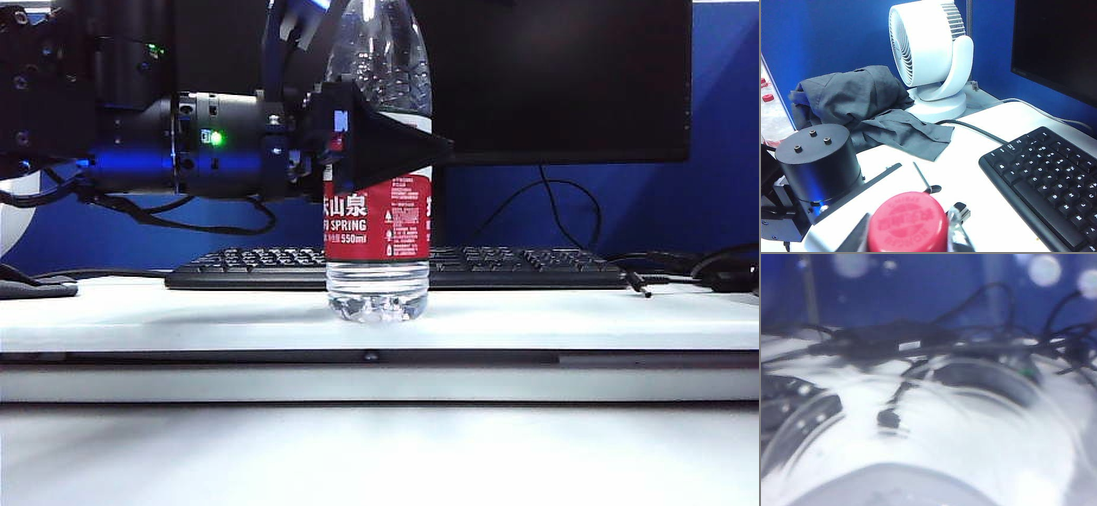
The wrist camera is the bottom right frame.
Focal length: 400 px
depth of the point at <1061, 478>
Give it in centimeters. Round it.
29cm.
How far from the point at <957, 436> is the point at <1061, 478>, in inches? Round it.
3in.
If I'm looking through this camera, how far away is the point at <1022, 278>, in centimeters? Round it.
56cm.
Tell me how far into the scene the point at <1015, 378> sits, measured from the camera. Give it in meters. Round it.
0.38m.
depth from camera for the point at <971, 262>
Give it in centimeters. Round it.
58cm.
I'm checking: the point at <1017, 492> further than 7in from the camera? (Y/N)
Y.
